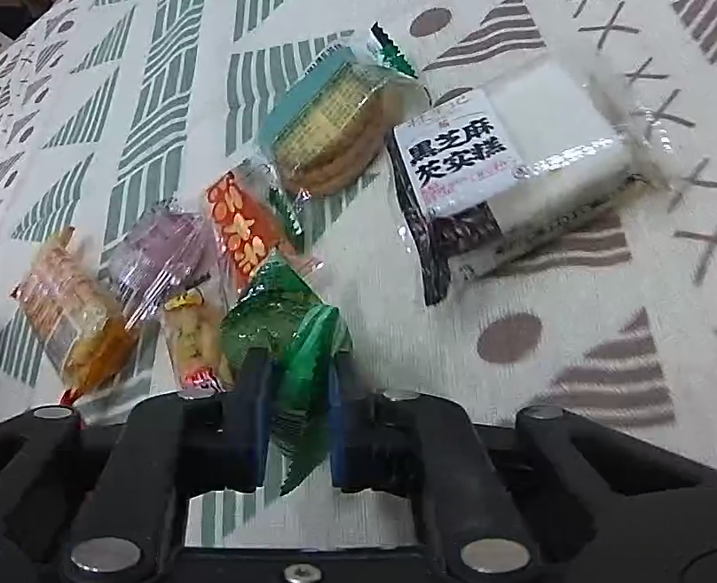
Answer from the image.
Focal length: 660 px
[request] In this picture, how far from the camera is the spot at (372,460), in centimeters? Roughly is fine. Digits only.
[reply] 10
[request] quick check: the spot at (634,61) or the spot at (295,222) closer to cam?
[reply] spot at (634,61)
[request] how far the spot at (166,266) from the spot at (334,195)
Measure in centimeters. Roughly is fine. Digits only.
[reply] 7
[request] How far is the spot at (419,460) from where the picture was taken, in centimeters? Roughly is fine. Digits only.
[reply] 9
[request] what depth is the spot at (166,266) at
Measure in centimeters. Roughly is fine. Digits only.
[reply] 23
[request] Depth to the spot at (600,137), please. Measure in centimeters. Roughly is fine. Digits only.
[reply] 16
[request] Depth of the spot at (334,195) from the viewer, in centimeters? Roughly is fine. Digits only.
[reply] 23
